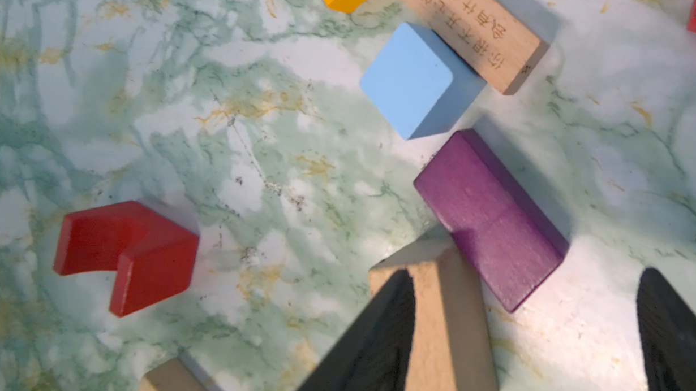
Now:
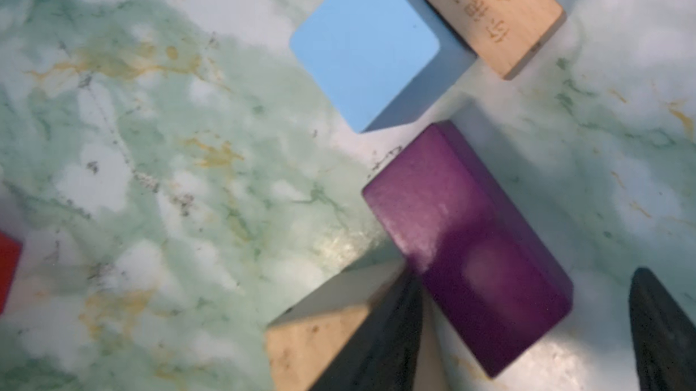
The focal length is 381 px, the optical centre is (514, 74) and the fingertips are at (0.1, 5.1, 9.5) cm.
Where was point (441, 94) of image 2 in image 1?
[464, 109]
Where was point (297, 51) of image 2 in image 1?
[364, 88]
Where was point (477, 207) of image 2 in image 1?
[493, 190]
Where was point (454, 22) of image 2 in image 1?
[466, 57]
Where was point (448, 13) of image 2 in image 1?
[462, 51]
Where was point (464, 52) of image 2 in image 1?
[476, 78]
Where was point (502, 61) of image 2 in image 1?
[500, 82]
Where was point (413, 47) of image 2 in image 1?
[436, 79]
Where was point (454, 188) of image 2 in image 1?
[475, 176]
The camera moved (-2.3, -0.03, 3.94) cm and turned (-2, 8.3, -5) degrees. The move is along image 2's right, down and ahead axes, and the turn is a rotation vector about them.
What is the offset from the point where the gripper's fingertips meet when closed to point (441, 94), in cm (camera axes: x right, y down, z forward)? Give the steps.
Match in image 1: (464, 109)
Lens distortion: small
Corrected for the turn = (464, 109) rotated by (2, -8.3, 5) degrees = (404, 89)
Parallax in x = 404 − 441 = -37 px
Pixels from centre = 404 − 514 = -110 px
Depth = (focal length × move right − pixels from centre × move ahead) / parallax = (381 × (-2.3) − (-110) × 3.94) / (-37) = (-876.3 − (-433.4)) / (-37) = -442.9 / (-37) = 12.0 cm
Right of the camera = (x − centre x) × depth / focal length = (441 − 514) × 12.0 / 381 = -2.3 cm
Down from the camera = (y − centre y) × depth / focal length = (94 − 74) × 12.0 / 381 = 0.6 cm
Offset = (right, down, depth) − fingertips = (-2.3, 0.6, 12.0) − (0.1, 5.1, 9.5) = (-2.4, -4.5, 2.5) cm
Would closing now pinch that exact spot? no
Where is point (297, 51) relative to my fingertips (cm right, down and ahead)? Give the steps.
Match in image 1: (364, 88)
Lens distortion: small
Corrected for the turn = (364, 88) rotated by (2, -8.3, 5) degrees = (296, 59)
Parallax in y = 59 − 51 = 8 px, too small to triangulate
Depth by eye ≈ 9.9 cm
Right of the camera = (x − centre x) × depth / focal length = (297 − 514) × 9.9 / 381 = -5.6 cm
Down from the camera = (y − centre y) × depth / focal length = (51 − 74) × 9.9 / 381 = -0.6 cm
Offset = (right, down, depth) − fingertips = (-5.6, -0.6, 9.9) − (0.1, 5.1, 9.5) = (-5.7, -5.7, 0.4) cm
Would closing now pinch that exact spot? no
